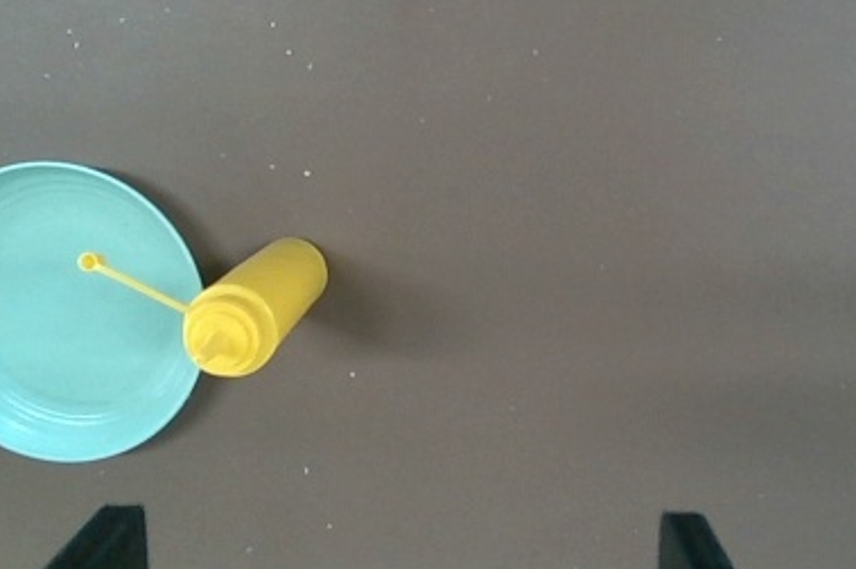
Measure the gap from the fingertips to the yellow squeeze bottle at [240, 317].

0.280 m

